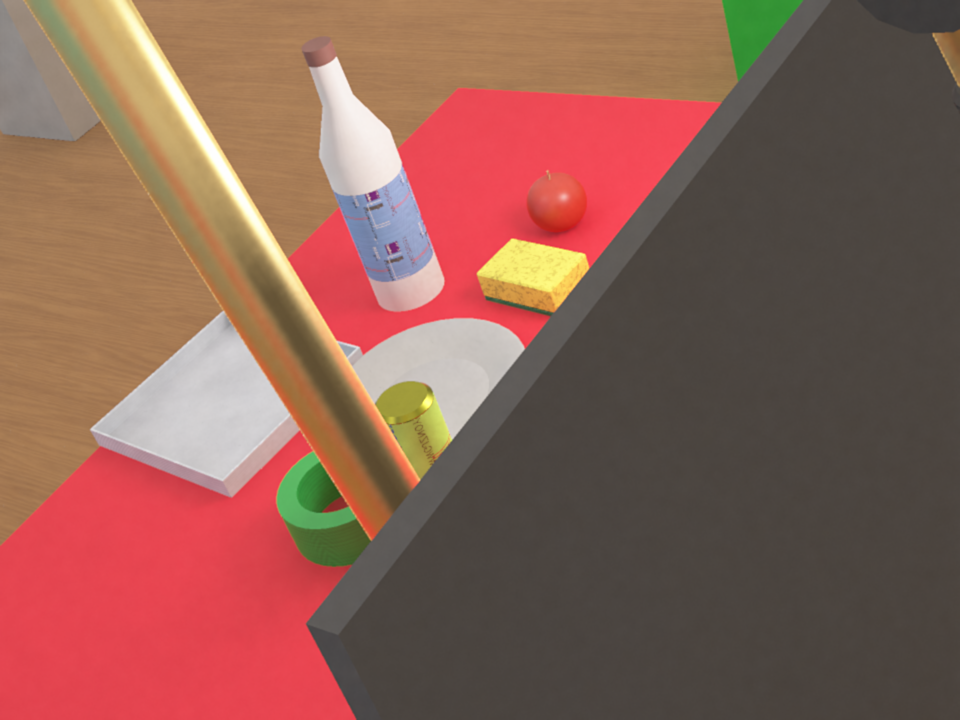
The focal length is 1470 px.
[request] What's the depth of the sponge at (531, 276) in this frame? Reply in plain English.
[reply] Approximately 1.49 m.
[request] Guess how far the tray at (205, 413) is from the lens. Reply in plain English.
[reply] 1.52 m.
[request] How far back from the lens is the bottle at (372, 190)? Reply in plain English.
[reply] I'd say 1.48 m.
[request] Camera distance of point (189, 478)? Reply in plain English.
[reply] Maybe 1.44 m.
